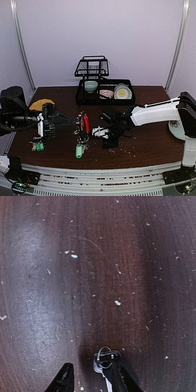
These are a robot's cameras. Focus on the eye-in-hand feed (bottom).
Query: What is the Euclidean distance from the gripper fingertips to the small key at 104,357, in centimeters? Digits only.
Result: 2.0
